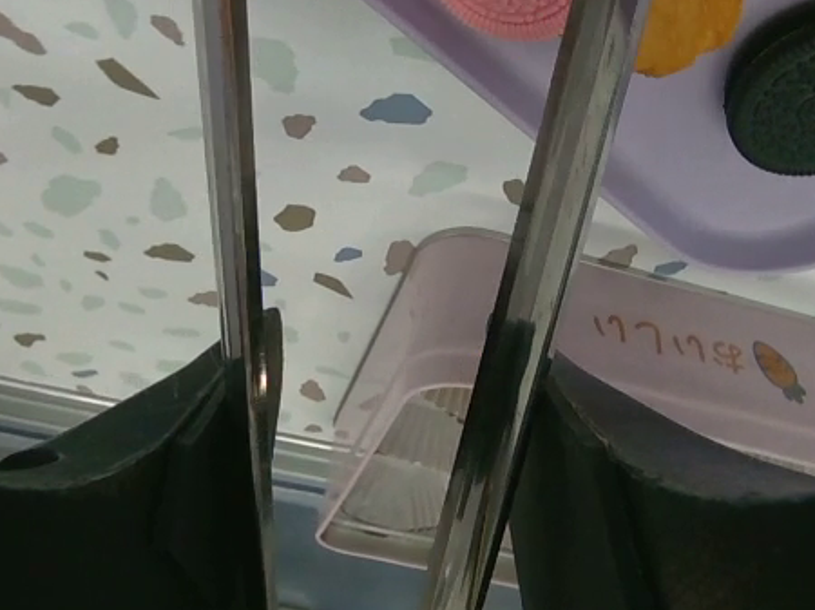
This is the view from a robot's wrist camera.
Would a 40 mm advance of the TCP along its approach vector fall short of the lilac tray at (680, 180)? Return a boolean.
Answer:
true
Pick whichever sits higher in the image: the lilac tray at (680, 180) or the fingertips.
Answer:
the lilac tray at (680, 180)
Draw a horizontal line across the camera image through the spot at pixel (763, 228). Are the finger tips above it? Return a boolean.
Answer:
false
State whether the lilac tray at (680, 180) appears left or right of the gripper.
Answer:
right
